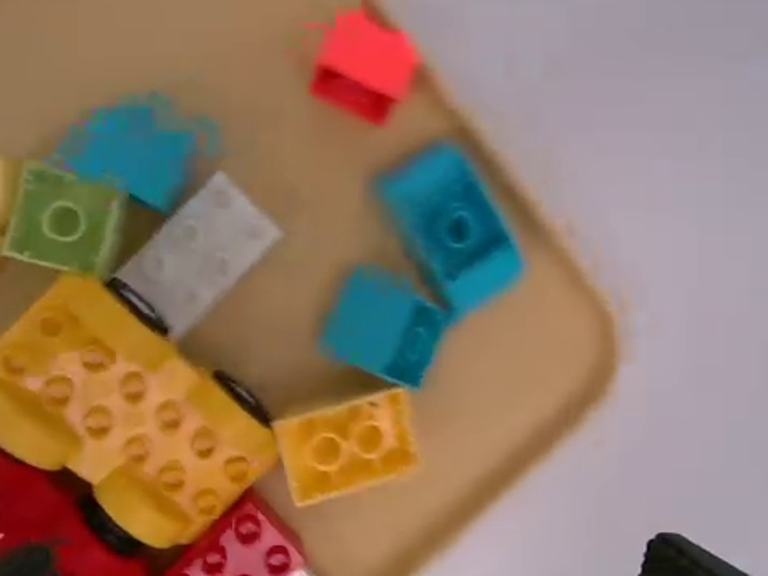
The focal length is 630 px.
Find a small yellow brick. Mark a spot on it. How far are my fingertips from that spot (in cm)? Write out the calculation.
Where the fingertips would meet: at (352, 573), depth ≈ 9.5 cm
Small yellow brick: at (347, 447), depth ≈ 23.0 cm
Ahead = object depth − fingertip depth = 23.0 − 9.5 = 13.5 cm
Right of the fingertips ≈ -0.1 cm
Down from the fingertips ≈ 0.3 cm
Total distance = √(ahead² + right² + down²) = √(13.5² + (-0.1)² + 0.3²) = 13.5 cm
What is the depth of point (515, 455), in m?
0.260
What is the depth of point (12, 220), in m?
0.209
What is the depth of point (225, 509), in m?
0.230
